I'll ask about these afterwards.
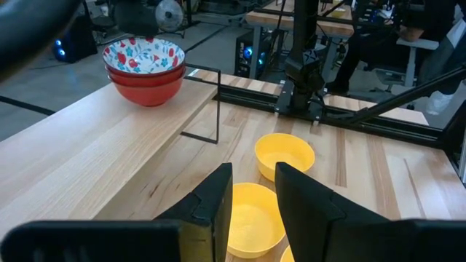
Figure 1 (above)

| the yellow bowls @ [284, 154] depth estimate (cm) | 52 |
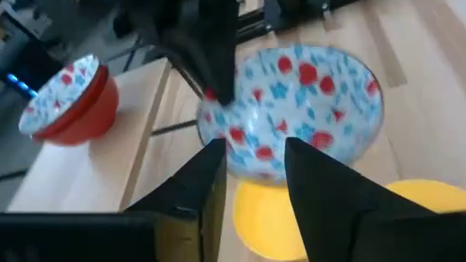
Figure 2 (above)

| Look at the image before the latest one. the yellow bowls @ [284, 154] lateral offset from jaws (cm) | right: 10 |
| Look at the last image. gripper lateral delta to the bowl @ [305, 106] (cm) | right: 5 |
